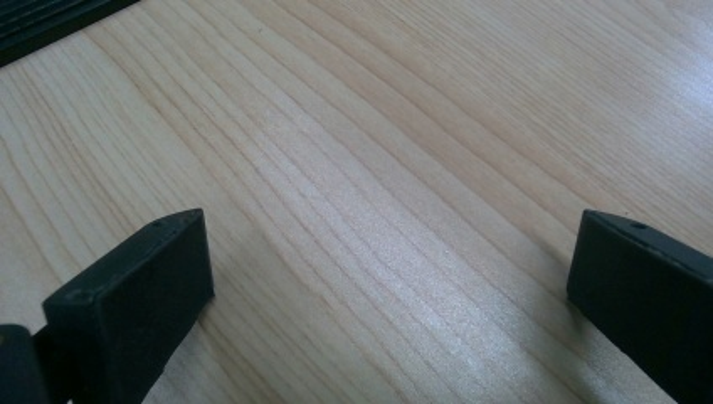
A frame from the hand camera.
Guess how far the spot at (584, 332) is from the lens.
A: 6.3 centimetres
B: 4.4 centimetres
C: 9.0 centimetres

C

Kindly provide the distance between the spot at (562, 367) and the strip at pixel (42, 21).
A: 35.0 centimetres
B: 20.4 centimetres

B

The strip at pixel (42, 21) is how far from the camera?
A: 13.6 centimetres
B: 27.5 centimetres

A

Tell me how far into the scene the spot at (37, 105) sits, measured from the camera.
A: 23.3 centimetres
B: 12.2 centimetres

B

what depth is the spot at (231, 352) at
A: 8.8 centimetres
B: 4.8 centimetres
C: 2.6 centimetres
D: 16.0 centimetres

A

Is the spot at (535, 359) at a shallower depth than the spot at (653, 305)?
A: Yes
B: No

B

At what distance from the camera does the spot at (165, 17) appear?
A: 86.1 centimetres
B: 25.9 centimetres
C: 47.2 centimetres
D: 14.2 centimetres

D

